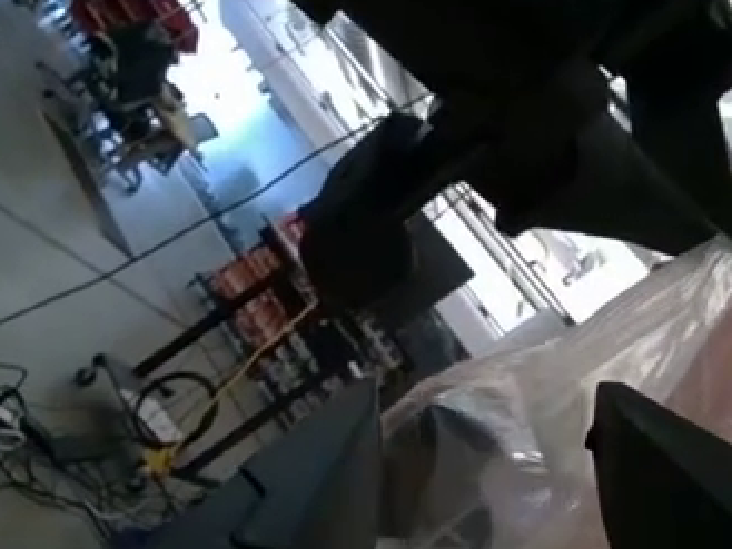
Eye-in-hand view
- Please report the distance between the lens and the surface at 312,218.
A. 0.22 meters B. 0.40 meters
- A
- What depth does the camera see the surface at 61,398 at?
A. 1.83 meters B. 2.60 meters C. 3.70 meters
- B
- Tell me how far it is between the surface at 143,467 and the surface at 61,398.
A. 0.44 meters B. 1.42 meters C. 0.79 meters
- A
- Check if the surface at 281,118 is closer to camera than the surface at 143,467.
A. Yes B. No
- B
- Find the depth of the surface at 107,181.
A. 9.87 meters B. 4.96 meters
- B
- The surface at 85,116 further away than the surface at 259,410?
A. Yes B. No
- A
- How far do you reckon the surface at 85,116 is from the surface at 312,218?
A. 11.35 meters B. 5.23 meters
- B
